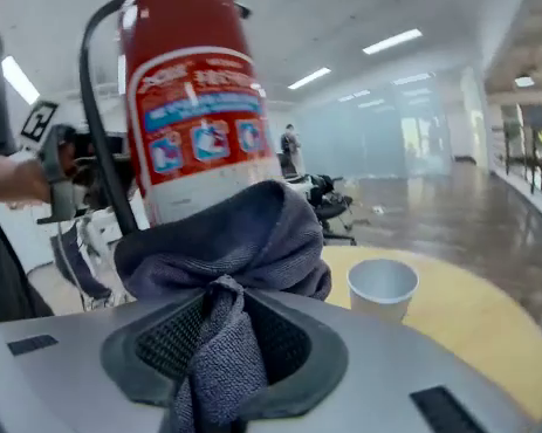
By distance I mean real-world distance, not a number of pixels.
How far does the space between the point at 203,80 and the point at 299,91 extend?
6786 mm

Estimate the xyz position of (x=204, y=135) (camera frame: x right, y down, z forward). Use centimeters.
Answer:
(-3.7, -4.7, 8.9)

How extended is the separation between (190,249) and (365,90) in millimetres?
5932

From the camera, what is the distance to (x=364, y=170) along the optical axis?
491.9cm

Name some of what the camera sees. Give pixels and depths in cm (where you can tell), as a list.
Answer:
- grey cloth (230, 244)
- fire extinguisher (194, 104): 8.3 cm

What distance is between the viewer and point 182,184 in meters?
0.093

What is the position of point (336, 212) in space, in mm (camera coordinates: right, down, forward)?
(543, -29, 1478)

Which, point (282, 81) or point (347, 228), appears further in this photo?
point (282, 81)

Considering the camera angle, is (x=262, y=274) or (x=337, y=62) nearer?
(x=262, y=274)

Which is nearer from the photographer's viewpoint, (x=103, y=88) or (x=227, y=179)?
(x=227, y=179)

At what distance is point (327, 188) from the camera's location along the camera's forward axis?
1653 mm

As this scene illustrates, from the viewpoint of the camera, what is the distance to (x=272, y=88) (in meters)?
4.766

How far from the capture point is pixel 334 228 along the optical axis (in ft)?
7.173

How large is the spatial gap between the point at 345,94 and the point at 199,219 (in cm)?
610.9

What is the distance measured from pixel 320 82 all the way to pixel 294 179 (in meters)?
5.260

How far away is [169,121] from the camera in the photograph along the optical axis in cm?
8.1

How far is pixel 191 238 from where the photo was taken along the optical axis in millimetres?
90

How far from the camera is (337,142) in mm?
5195
